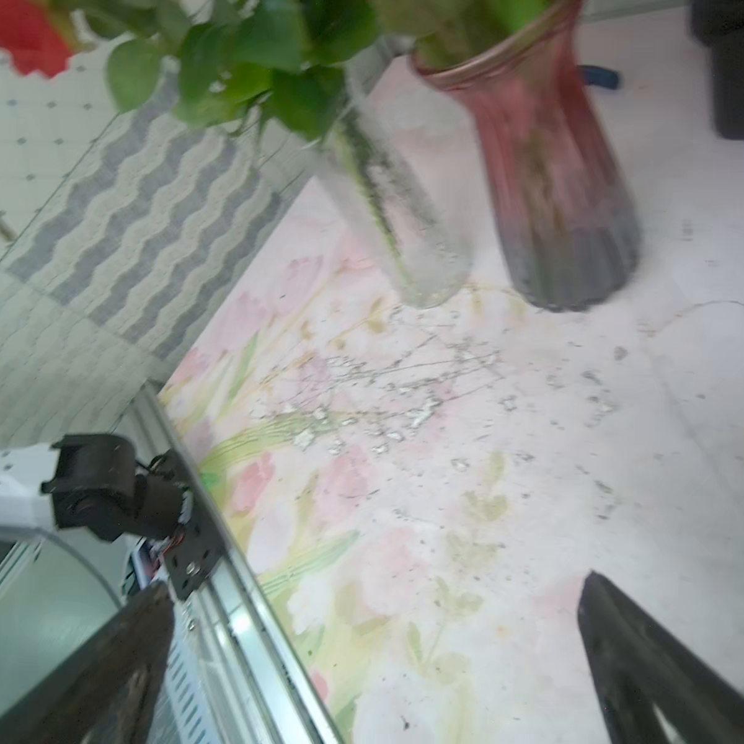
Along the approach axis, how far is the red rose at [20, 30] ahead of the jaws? 242 mm
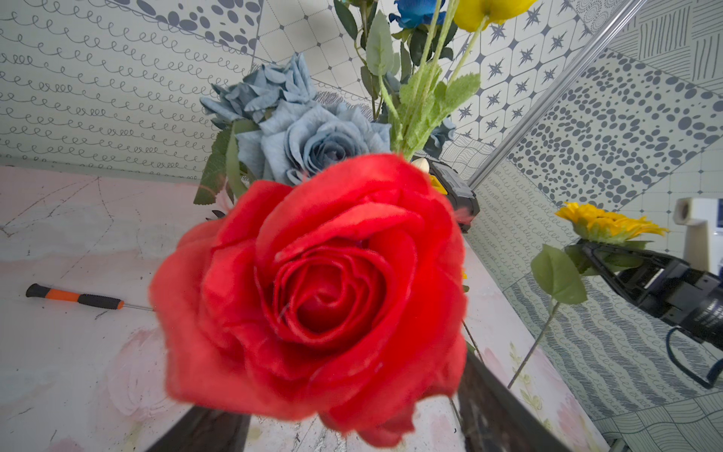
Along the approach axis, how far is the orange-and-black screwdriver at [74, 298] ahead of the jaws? 186 mm
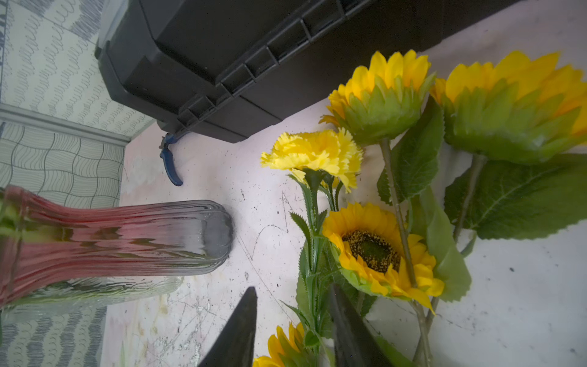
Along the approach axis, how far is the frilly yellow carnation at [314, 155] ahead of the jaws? 59 mm
